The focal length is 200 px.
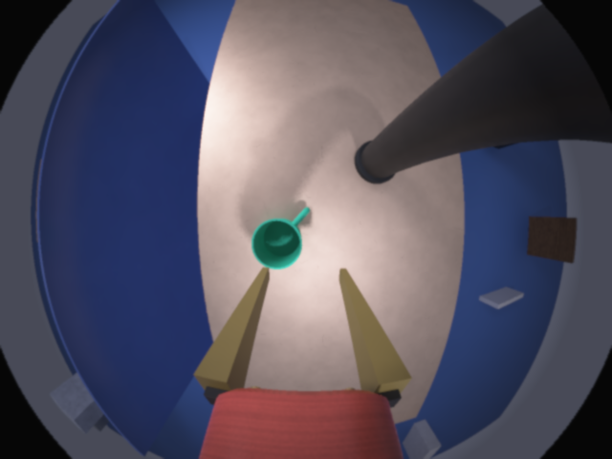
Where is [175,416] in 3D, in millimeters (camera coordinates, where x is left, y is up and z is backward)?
(1468, -2103, -1240)

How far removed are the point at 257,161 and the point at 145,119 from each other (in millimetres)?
530

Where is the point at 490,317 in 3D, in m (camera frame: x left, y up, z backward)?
(-1.811, -0.870, -1.280)

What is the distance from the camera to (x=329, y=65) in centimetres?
37.1

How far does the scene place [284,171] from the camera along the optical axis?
38.3cm

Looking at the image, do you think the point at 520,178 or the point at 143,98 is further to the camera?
the point at 520,178

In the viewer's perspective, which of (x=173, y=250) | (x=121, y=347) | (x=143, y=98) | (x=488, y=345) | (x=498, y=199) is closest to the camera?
(x=121, y=347)

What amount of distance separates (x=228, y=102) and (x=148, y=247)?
21.42 inches

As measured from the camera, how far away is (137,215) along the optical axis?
0.50 meters

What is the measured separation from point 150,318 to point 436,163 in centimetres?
97.8

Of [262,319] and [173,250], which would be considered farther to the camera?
[173,250]

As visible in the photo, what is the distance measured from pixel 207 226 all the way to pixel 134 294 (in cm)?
40.9

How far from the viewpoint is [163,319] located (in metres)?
0.59

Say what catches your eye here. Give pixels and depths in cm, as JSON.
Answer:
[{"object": "mug", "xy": [278, 242], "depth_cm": 38.7}]

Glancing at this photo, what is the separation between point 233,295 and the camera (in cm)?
39.4

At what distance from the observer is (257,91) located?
37.0cm

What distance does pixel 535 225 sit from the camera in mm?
1153

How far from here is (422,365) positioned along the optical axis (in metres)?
0.42
